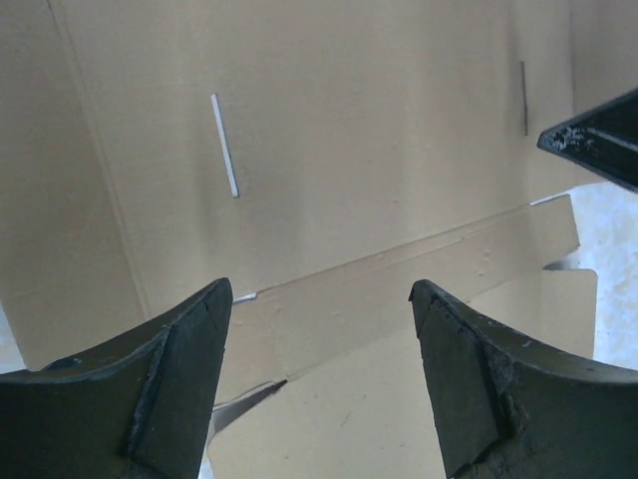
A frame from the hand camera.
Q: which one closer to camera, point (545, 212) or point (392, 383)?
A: Measured from the camera, the closer of point (545, 212) and point (392, 383) is point (392, 383).
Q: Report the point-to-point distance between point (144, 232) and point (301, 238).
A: The 3D distance between point (144, 232) and point (301, 238) comes to 0.094 metres.
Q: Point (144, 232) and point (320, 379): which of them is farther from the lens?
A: When point (144, 232) and point (320, 379) are compared by camera distance, the farther is point (320, 379).
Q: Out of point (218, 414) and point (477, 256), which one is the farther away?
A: Of the pair point (218, 414) and point (477, 256), the one farther out is point (477, 256).
